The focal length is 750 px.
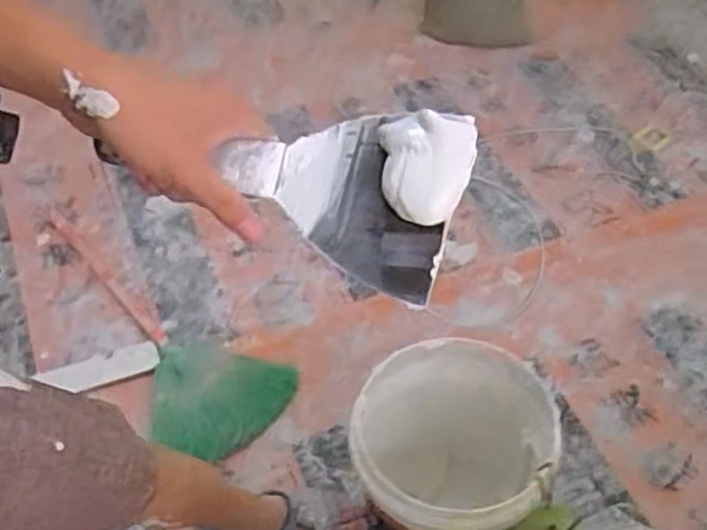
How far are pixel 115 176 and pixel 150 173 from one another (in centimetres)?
164.4

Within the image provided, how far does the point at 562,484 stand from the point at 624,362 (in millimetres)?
334

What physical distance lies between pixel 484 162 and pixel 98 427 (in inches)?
55.81

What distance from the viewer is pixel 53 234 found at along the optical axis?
72.11 inches

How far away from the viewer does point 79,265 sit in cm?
176.2

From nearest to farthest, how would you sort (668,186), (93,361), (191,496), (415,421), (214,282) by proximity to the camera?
(191,496)
(415,421)
(93,361)
(214,282)
(668,186)

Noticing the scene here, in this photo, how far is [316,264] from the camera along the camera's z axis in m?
1.81

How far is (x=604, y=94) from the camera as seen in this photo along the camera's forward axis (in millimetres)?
2250

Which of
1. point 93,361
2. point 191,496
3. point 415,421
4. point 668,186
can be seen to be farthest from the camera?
point 668,186

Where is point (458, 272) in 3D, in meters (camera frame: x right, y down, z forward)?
(0.245, 0.021, 1.724)

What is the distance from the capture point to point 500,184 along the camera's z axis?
6.412 feet

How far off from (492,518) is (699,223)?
1.21 metres

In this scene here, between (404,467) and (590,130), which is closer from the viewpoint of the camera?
(404,467)

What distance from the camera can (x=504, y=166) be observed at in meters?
1.97

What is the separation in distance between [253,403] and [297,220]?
106.8cm

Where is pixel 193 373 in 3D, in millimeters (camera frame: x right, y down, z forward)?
(-321, 222, 1518)

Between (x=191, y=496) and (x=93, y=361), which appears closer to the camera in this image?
(x=191, y=496)

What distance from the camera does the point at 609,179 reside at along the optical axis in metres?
1.96

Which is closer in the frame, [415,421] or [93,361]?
[415,421]

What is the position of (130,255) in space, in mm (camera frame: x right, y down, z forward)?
(-517, -15, 1801)

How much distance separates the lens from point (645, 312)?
5.343 ft

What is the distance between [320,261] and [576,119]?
0.87 m

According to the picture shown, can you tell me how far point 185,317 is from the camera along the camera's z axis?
1652 millimetres
